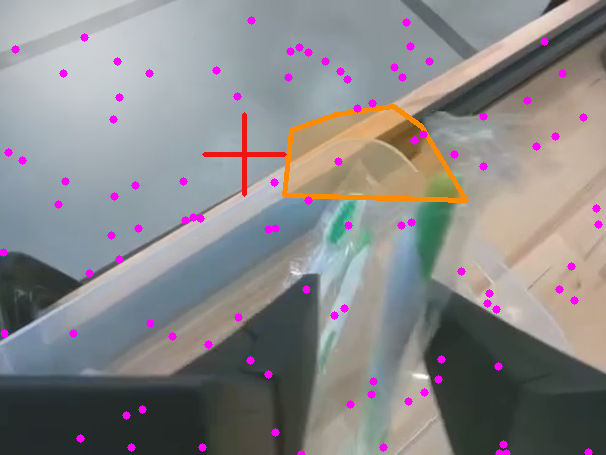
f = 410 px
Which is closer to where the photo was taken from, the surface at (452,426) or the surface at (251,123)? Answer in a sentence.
The nearer to the camera, of the surface at (452,426) and the surface at (251,123), is the surface at (452,426).
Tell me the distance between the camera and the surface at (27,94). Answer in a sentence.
Relative to the camera, the surface at (27,94) sits at a depth of 1.36m.
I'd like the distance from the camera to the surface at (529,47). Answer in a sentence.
In camera coordinates, the surface at (529,47) has a depth of 0.30m.
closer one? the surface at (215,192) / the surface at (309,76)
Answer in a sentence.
Comparing the surface at (215,192) with the surface at (309,76), the nearer to the camera is the surface at (215,192).
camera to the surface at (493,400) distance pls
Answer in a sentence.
The distance between the lens and the surface at (493,400) is 0.06m.
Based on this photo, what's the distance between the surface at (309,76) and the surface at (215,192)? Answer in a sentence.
The segment joining the surface at (309,76) and the surface at (215,192) has a length of 0.54m.
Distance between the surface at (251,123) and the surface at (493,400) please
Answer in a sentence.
Going straight from the surface at (251,123) to the surface at (493,400) covers 1.34m.
